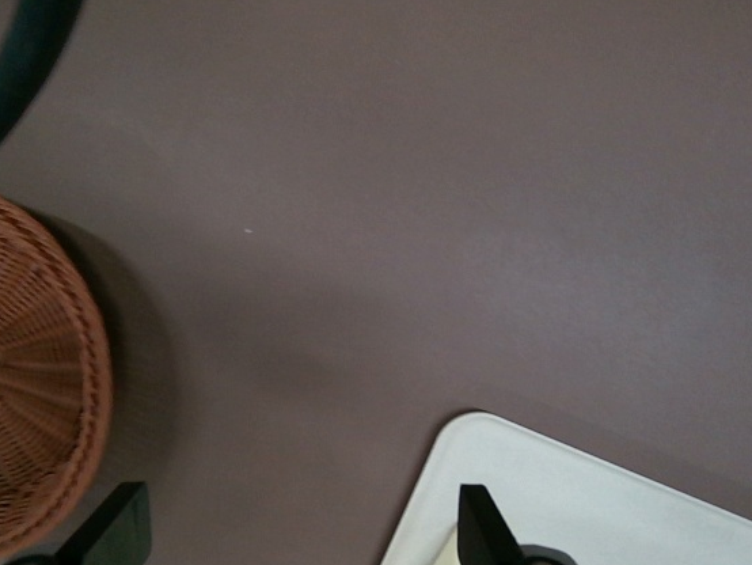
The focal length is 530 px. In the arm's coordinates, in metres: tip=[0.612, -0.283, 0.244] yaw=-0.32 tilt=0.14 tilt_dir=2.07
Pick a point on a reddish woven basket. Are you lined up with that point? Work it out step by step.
Reddish woven basket: at (10, 364)
Going straight down, the gripper lands at: (362, 366)
Offset right in the picture ≈ -0.279 m
Offset up in the picture ≈ 0.003 m
Picture right, in the arm's axes = (cos(yaw), sin(yaw)) = (cos(-0.32), sin(-0.32)) = (0.949, -0.315)
Picture up, in the arm's axes = (-sin(yaw), cos(yaw)) = (0.315, 0.949)
Move = offset right × picture right + offset up × picture up = -0.279 × (0.949, -0.315) + 0.003 × (0.315, 0.949) = (-0.264, 0.091) m
Target = tip + move = (0.612, -0.283) + (-0.264, 0.091) = (0.348, -0.192) m
Distance to move = √((-0.264)² + 0.091²) = 0.279 m
Lined up (within 0.02 m)? 0.279 ≥ 0.02, so no
